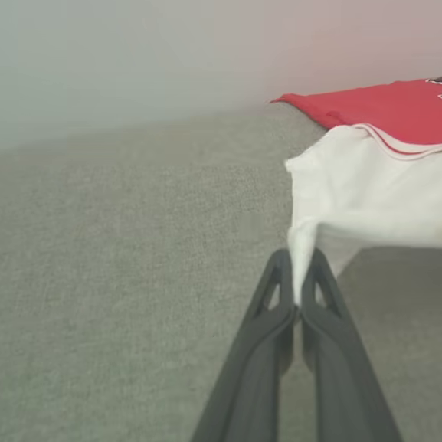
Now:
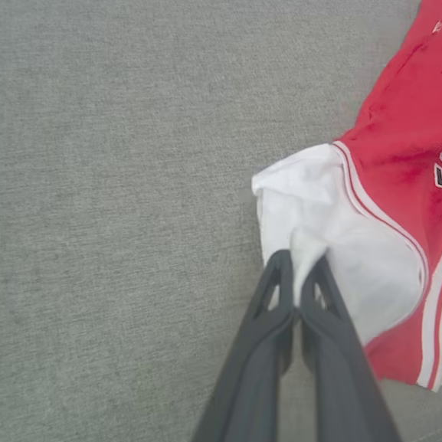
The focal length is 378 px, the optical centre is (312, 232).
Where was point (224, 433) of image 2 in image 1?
on the gripper
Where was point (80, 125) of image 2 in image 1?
hidden
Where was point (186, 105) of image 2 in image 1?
out of view
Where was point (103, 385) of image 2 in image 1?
out of view
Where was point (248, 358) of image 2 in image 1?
on the gripper
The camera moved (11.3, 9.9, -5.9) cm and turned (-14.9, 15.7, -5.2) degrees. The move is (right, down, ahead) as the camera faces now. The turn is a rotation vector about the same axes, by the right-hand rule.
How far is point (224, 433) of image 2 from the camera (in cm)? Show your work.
Match in image 1: it moves with the camera, so can't triangulate
Depth ≈ 5.7 cm
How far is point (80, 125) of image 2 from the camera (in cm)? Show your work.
Match in image 1: hidden, so can't triangulate
Depth ≈ 21.6 cm
